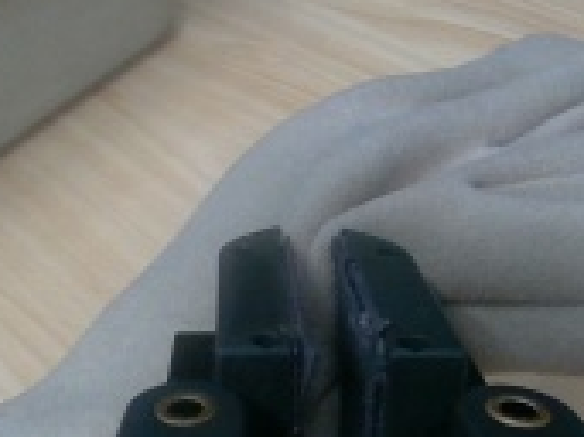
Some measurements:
Question: Which is nearer to us in this shot, the spot at pixel 510,418 or the spot at pixel 319,76? Reply in plain English.
Answer: I'd say the spot at pixel 510,418.

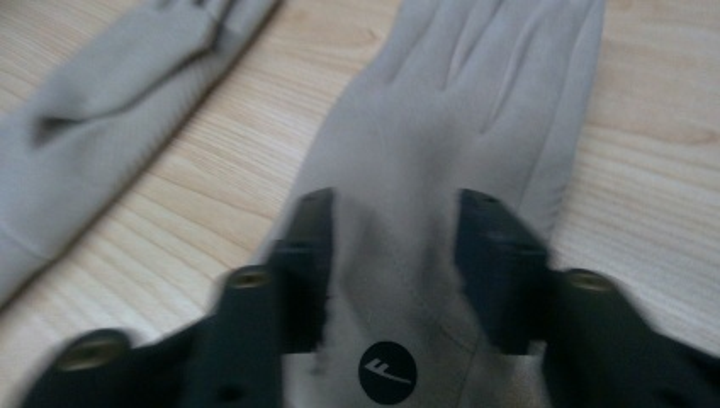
Question: Which is nearer to us in this shot, the spot at pixel 469,121 or the spot at pixel 189,131? Reply in plain English.
Answer: I'd say the spot at pixel 469,121.

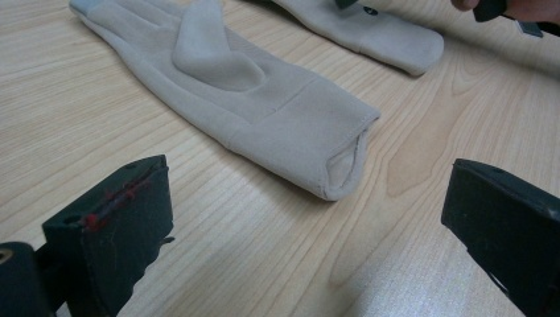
Question: Which is nearer to us in this shot, the spot at pixel 461,123 or the spot at pixel 252,256? Reply in plain English.
Answer: I'd say the spot at pixel 252,256.

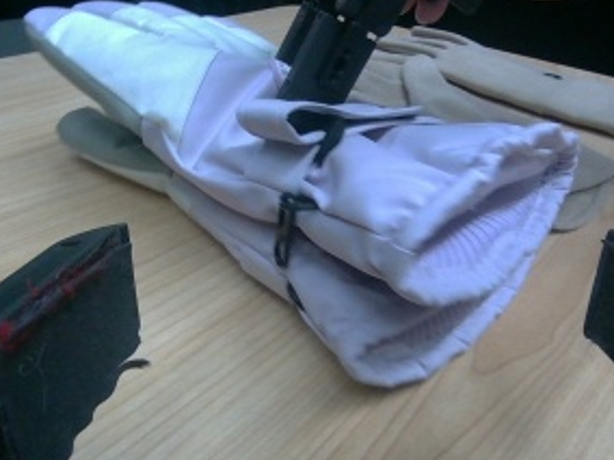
Question: Which is nearer to us in this shot, the spot at pixel 50,413 or the spot at pixel 132,39? Reply in plain English.
Answer: I'd say the spot at pixel 50,413.

